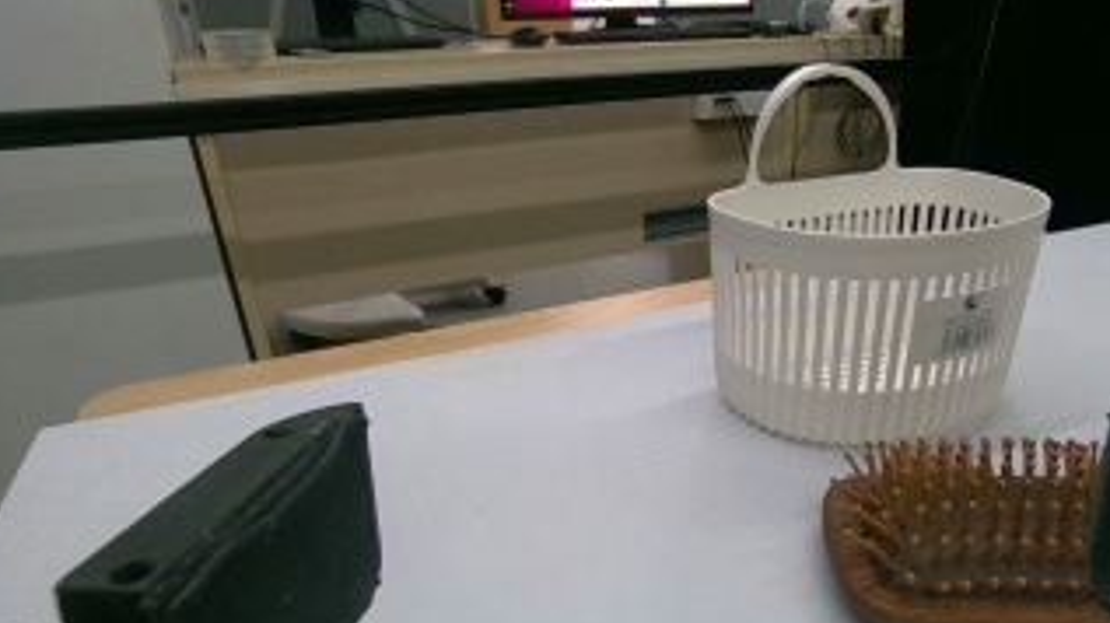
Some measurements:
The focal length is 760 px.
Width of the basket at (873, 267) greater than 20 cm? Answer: No
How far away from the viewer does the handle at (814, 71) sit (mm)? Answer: In camera coordinates, the handle at (814, 71) has a depth of 367 mm.
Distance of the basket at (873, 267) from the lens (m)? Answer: The basket at (873, 267) sits 0.298 m from the camera.
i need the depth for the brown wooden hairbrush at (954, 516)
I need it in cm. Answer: The brown wooden hairbrush at (954, 516) lies at roughly 25.0 cm from the camera.
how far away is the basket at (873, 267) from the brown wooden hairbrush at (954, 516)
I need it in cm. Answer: In the real scene, the brown wooden hairbrush at (954, 516) and the basket at (873, 267) are separated by 10.2 cm, point to point.
